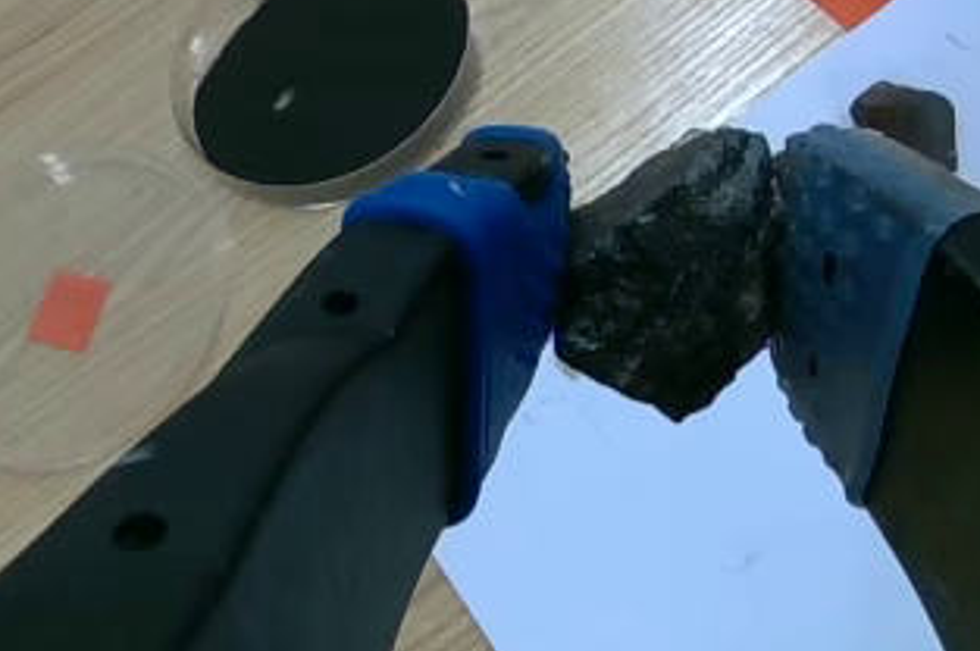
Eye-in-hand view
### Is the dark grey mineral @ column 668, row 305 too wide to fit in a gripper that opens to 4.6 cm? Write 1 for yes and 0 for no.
0

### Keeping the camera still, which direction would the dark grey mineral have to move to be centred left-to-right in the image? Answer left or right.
left

